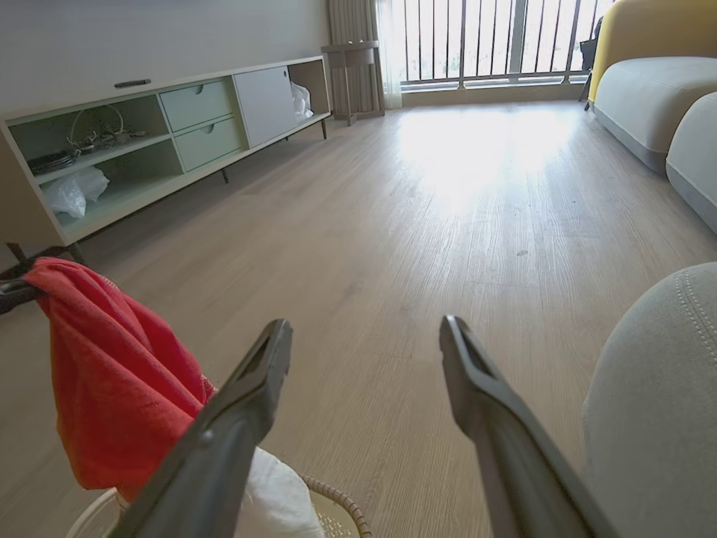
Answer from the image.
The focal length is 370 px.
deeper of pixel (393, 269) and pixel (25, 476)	pixel (393, 269)
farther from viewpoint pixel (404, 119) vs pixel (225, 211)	pixel (404, 119)
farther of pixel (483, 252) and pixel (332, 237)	pixel (332, 237)
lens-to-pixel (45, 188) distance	106.9 cm
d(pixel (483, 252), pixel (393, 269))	26.8 cm
